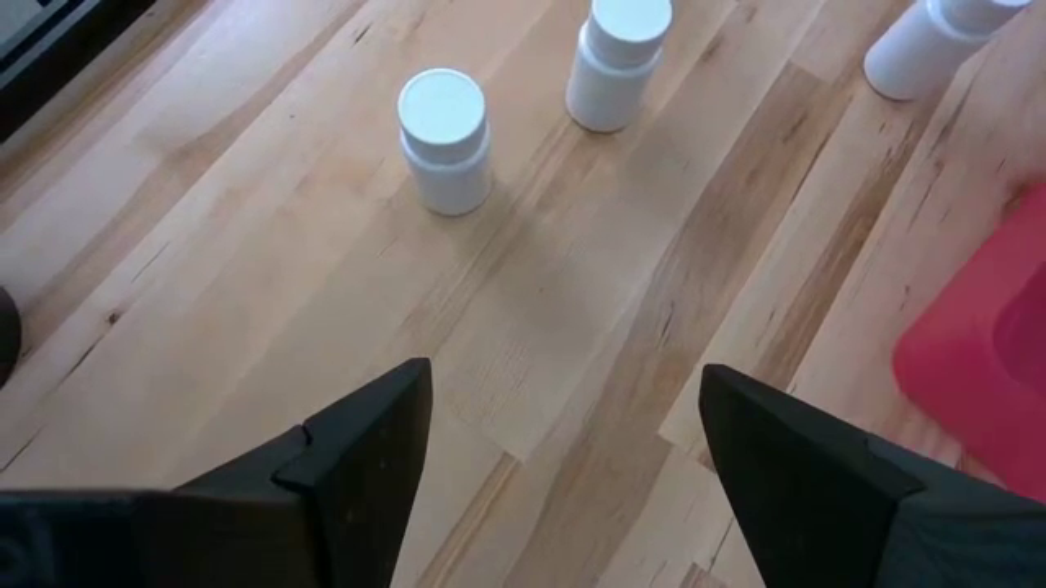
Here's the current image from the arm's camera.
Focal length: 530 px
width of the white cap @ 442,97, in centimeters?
3.4 cm
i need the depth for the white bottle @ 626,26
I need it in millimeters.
227 mm
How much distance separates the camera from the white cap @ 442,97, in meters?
0.214 m
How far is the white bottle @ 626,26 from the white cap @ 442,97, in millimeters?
86 mm
